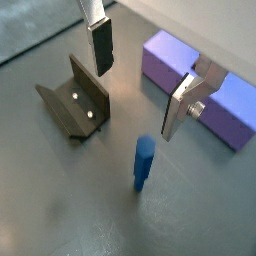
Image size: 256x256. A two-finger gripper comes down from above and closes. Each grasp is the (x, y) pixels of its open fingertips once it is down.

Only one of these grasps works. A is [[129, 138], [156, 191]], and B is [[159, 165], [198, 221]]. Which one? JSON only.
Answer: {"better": "A", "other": "finger_hits_object"}

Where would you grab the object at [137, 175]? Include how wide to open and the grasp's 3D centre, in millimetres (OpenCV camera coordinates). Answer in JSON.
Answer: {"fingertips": [[126, 155], [159, 167]], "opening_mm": 43, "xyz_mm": [22, 31, 193]}

